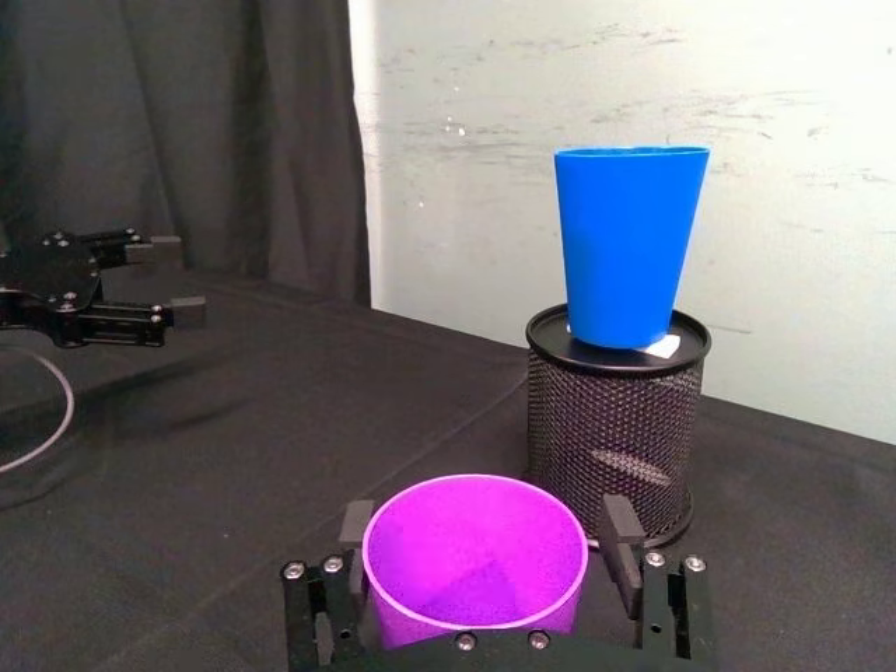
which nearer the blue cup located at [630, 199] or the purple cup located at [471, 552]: the purple cup
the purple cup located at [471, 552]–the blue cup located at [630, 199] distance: 14cm
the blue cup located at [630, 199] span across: 5cm
